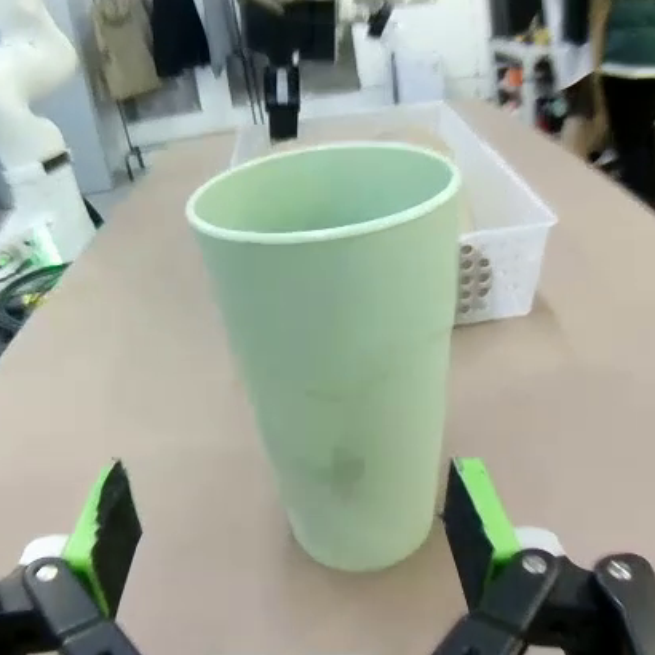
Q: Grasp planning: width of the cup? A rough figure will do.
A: 0.07 m.
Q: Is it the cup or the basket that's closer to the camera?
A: The cup.
